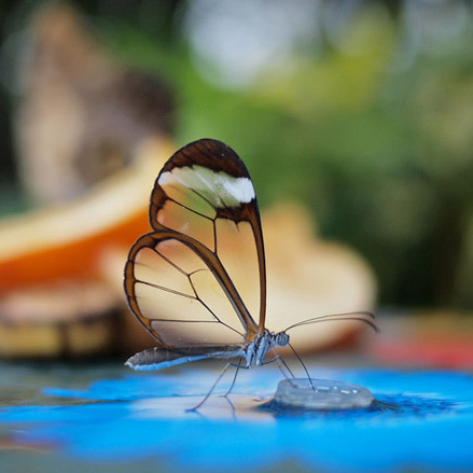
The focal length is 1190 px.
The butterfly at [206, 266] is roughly 3.3cm across.
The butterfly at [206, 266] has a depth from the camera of 15.7cm.
